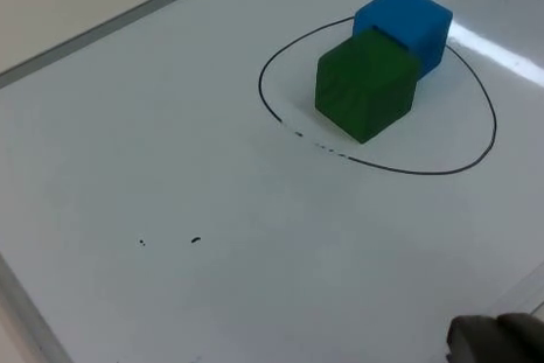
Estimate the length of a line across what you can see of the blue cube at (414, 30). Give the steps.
Physical size ≈ 6.5 cm
Edges: (370, 3), (444, 49)
Size in the image = √((444 − 370)² + (49 − 3)²) = 87 px
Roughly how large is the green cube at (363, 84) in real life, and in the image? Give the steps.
Physical size ≈ 6.7 cm
Edges: (335, 122), (396, 43)
Size in the image = √((396 − 335)² + (122 − 43)²) = 100 px
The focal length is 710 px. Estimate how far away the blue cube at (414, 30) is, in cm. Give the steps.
Depth = focal length × physical size / size in the image = 710 × 6.5 / 87 = 53.0 cm
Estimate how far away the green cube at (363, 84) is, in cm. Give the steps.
Depth = focal length × physical size / size in the image = 710 × 6.7 / 100 = 47.6 cm
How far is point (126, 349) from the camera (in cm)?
41.6
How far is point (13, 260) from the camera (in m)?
0.461
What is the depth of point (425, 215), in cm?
46.3
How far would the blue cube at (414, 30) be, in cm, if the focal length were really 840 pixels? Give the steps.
Depth = focal length × physical size / size in the image = 840 × 6.5 / 87 = 62.8 cm
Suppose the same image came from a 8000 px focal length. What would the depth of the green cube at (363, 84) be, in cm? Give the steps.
Depth = focal length × physical size / size in the image = 8000 × 6.7 / 100 = 536.0 cm
